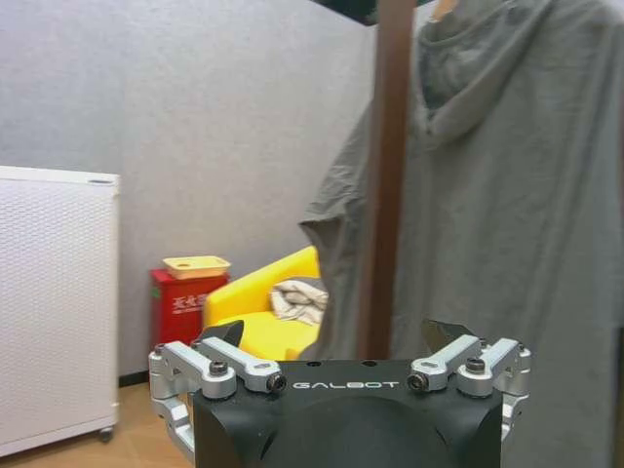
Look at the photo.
Q1. Is the spot at [164, 245] or is the spot at [476, 187] the farther one from the camera? Answer in a sentence.
A1. Of the spot at [164, 245] and the spot at [476, 187], the one farther from the camera is the spot at [164, 245].

Q2. Using depth, how far is the spot at [170, 315] from the spot at [476, 187]? Answer in feet. Answer in a sentence.
A2. Measured point to point, the spot at [170, 315] and the spot at [476, 187] are 5.6 feet apart.

Q3. Depth estimate for the spot at [143, 250], please. Answer in feet. Answer in a sentence.
A3. Along the camera's viewing axis, the spot at [143, 250] is 6.2 feet out.

Q4. What distance separates the spot at [305, 128] from the camera? Answer in feet. Answer in a sentence.
A4. Looking through the camera, the spot at [305, 128] is about 7.8 feet away.

Q5. For this image, is the spot at [242, 264] less than 4 feet away from the camera? (Y/N)
A5. N

Q6. What's the range from the camera to the spot at [170, 315]? Answer in feet. Answer in a sentence.
A6. The spot at [170, 315] has a depth from the camera of 6.0 feet.

